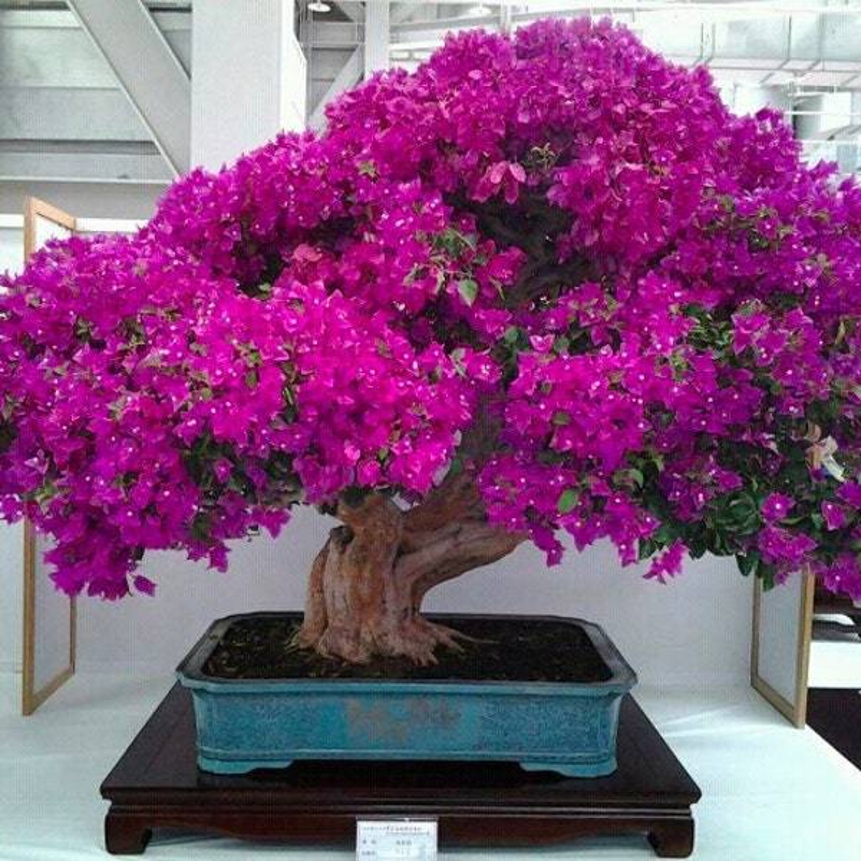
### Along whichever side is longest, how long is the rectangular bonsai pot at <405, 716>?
58 cm.

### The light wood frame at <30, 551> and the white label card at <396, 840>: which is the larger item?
The light wood frame.

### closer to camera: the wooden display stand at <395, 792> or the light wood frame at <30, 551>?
The wooden display stand.

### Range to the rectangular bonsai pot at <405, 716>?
213 cm.

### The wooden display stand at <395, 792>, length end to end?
80 cm.

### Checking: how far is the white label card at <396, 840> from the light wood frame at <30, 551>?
85 cm.

